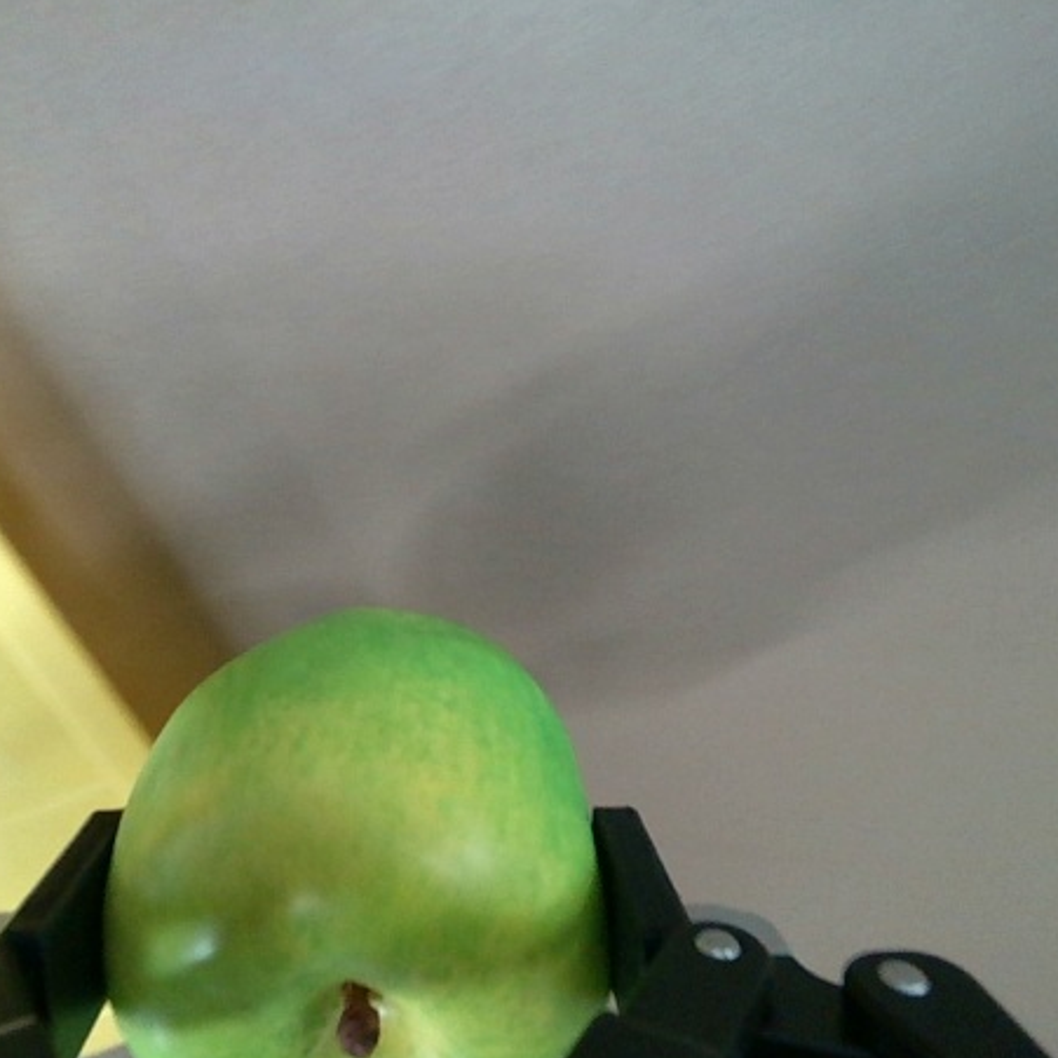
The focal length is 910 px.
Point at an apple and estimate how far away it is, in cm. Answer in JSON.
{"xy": [355, 876], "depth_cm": 11.6}
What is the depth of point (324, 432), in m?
0.213
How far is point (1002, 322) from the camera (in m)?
0.204
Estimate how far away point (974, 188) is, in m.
0.193
